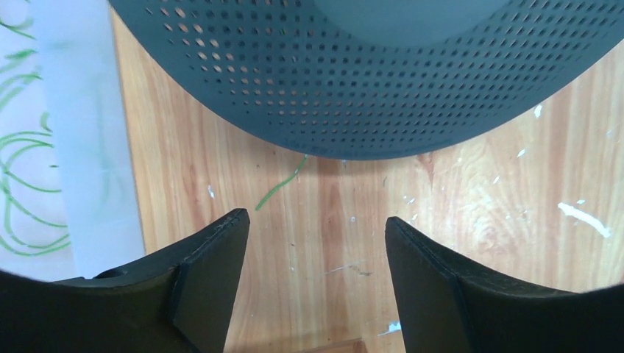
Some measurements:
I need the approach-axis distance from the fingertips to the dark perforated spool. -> 22 millimeters
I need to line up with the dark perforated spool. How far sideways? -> 9 millimeters right
